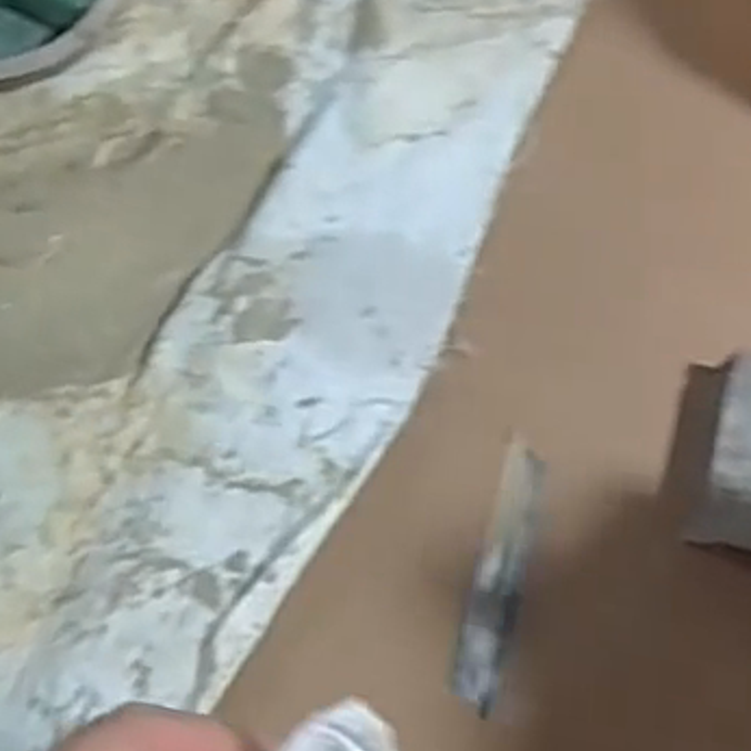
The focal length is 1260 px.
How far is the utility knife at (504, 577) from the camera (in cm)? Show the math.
Edges: (527, 444), (470, 707)
Actual span parallel to the image plane ≈ 9.7 cm
Apparent span = √((527 - 470)² + (707 - 444)²) = 269 px
Depth = focal length × actual span / apparent span = 1260 × 9.7 / 269 = 45.4 cm
